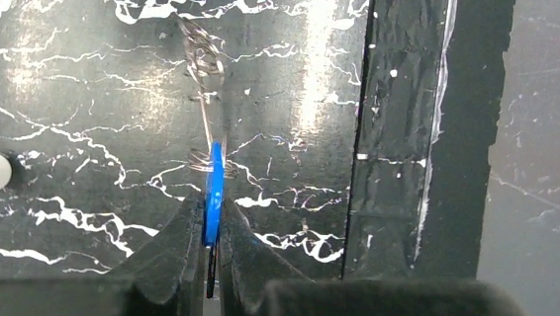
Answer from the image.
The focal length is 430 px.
Input: the camera and the spot at pixel (134,175) more than 60 cm apart? Answer in JSON.
Output: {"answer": false}
Input: Estimate the camera's range to the spot at pixel (533,131). Give it in cm. Answer in JSON.
Output: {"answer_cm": 40.6}
Input: What depth does the camera see the spot at pixel (281,76) at, in cm? Answer in JSON.
Output: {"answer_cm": 37.3}
Input: Is the gap between the camera and the spot at pixel (541,83) smaller than 70 cm? Answer in JSON.
Output: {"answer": true}
Input: Is the camera more than 20 cm away from the spot at pixel (475,86)? Answer in JSON.
Output: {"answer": true}
Input: Estimate how far from the lens the spot at pixel (381,38) is. Give it in cm. Answer in JSON.
Output: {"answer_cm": 38.3}
Input: What's the z-distance of the spot at pixel (249,114) from the camera, in cm? Answer in JSON.
Output: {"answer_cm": 37.3}
